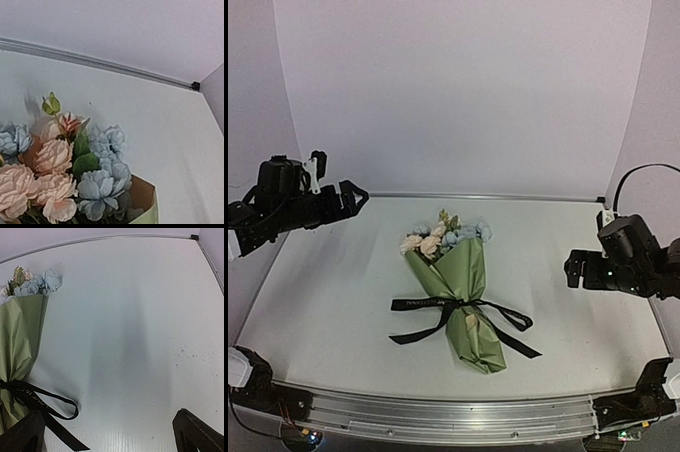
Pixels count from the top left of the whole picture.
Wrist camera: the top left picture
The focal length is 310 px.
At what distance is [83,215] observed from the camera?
0.392m

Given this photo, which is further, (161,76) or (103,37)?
(161,76)

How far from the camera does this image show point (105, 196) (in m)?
0.388

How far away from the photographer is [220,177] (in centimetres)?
74.2

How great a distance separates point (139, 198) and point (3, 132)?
21.1cm

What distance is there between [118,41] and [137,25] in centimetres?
5.9

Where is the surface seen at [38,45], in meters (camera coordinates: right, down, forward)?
(-0.146, -0.137, 0.612)

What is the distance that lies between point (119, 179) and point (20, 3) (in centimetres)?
34.2

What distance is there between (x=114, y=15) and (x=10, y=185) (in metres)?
0.417

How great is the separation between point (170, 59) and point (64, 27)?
33.9 cm

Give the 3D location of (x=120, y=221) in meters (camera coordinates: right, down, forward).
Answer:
(0.015, 0.148, 0.406)

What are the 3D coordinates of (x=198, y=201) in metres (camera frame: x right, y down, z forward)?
(0.187, 0.185, 0.629)

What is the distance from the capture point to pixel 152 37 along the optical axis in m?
0.719

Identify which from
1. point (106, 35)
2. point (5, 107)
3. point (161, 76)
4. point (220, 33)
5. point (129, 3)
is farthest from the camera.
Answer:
point (161, 76)

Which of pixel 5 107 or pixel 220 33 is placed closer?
pixel 5 107

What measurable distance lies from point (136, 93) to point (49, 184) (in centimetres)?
39.1

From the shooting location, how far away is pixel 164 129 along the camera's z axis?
0.699 m

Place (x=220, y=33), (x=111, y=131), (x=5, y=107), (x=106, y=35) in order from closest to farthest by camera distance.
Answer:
(x=5, y=107)
(x=111, y=131)
(x=106, y=35)
(x=220, y=33)

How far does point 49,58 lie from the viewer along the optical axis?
1.956 feet

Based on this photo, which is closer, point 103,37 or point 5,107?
point 5,107

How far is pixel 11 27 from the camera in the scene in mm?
547

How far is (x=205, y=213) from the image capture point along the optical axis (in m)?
0.623

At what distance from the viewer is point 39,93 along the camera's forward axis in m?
0.523
